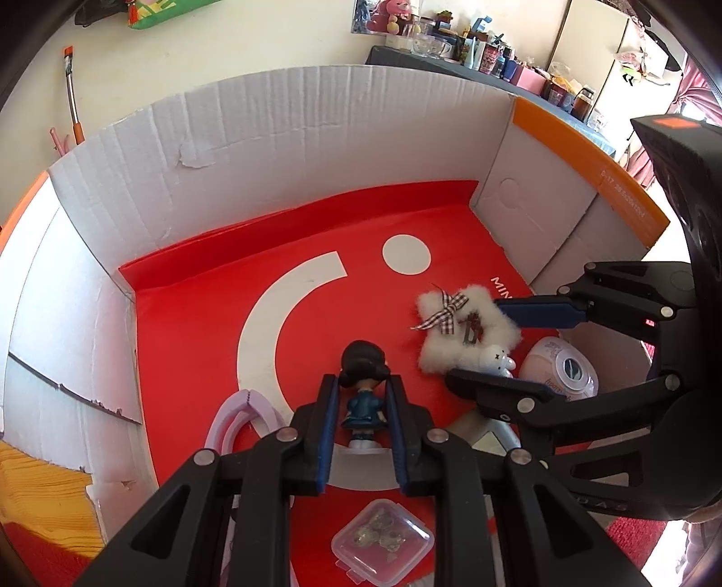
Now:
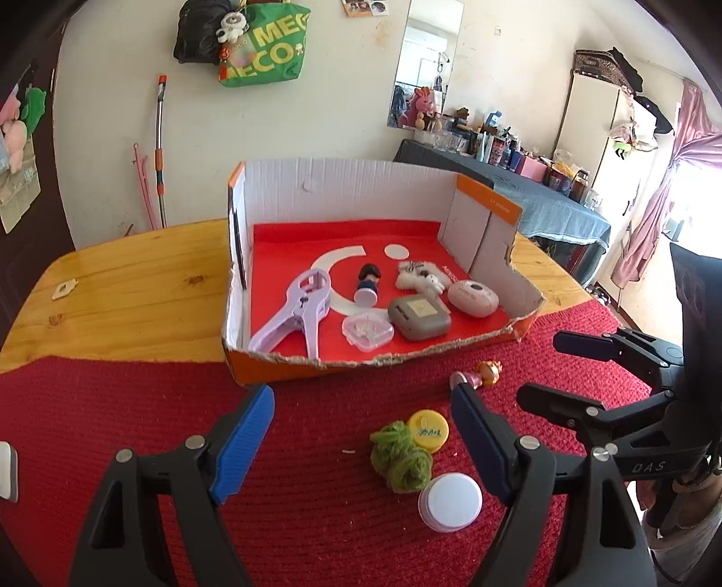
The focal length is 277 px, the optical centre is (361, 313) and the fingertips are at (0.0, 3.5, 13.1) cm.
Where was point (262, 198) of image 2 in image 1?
[107, 217]
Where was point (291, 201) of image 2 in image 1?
[167, 200]
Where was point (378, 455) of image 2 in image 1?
out of view
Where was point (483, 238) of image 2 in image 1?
[572, 235]
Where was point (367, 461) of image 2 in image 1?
out of view
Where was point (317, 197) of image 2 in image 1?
[219, 174]
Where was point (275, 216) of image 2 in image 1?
[149, 240]
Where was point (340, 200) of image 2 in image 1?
[272, 168]
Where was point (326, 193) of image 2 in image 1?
[237, 161]
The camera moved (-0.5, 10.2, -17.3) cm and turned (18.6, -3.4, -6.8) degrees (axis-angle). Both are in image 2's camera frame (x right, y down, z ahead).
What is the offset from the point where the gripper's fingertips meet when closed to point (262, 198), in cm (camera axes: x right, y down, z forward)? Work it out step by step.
In image 1: (107, 217)
Lens distortion: too large to triangulate
Depth by eye ≈ 28.2 cm
Right of the camera ≈ -11.3 cm
Down from the camera ≈ -13.2 cm
Offset = (right, down, depth) - fingertips = (-11.3, -13.2, 28.2) - (0.0, 3.5, 13.1) = (-11.3, -16.7, 15.1) cm
Between the fingers? no
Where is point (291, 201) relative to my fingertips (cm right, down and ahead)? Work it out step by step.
In image 1: (167, 200)
Lens distortion: too large to triangulate
Depth by eye ≈ 29.8 cm
Right of the camera ≈ -8.2 cm
Down from the camera ≈ -13.2 cm
Offset = (right, down, depth) - fingertips = (-8.2, -13.2, 29.8) - (0.0, 3.5, 13.1) = (-8.2, -16.7, 16.7) cm
Between the fingers? no
